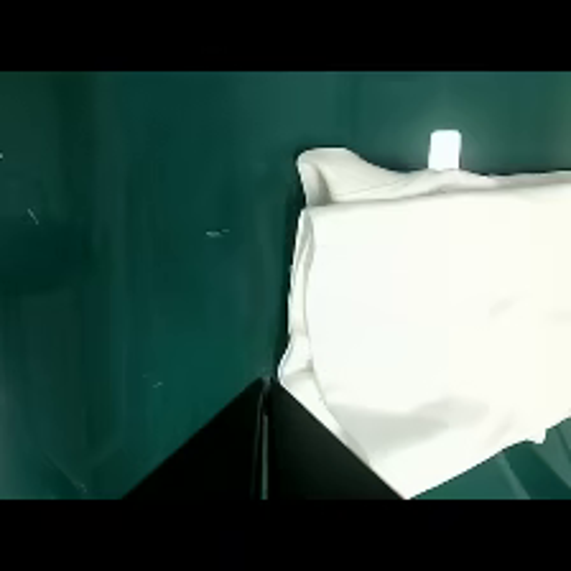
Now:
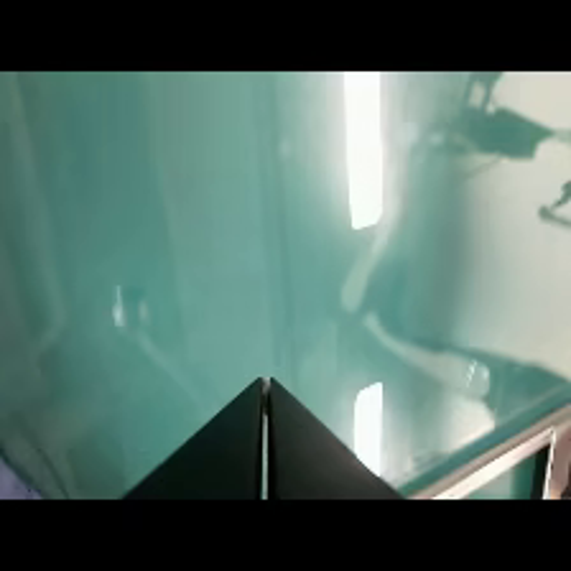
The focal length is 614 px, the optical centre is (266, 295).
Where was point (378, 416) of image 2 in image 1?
out of view
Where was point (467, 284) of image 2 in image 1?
out of view
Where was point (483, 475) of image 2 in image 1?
out of view
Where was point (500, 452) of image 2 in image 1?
out of view
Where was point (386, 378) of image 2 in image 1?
out of view
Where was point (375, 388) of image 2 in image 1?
out of view
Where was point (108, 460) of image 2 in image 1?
out of view
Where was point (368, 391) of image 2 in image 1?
out of view
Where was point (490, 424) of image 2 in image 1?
out of view
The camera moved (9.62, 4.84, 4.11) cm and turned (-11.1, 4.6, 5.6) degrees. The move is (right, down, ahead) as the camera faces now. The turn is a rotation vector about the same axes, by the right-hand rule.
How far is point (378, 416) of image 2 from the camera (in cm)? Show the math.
Match in image 1: out of view, so can't triangulate
Depth ≈ 53.1 cm
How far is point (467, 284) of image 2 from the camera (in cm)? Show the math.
Match in image 1: out of view, so can't triangulate
Depth ≈ 52.5 cm
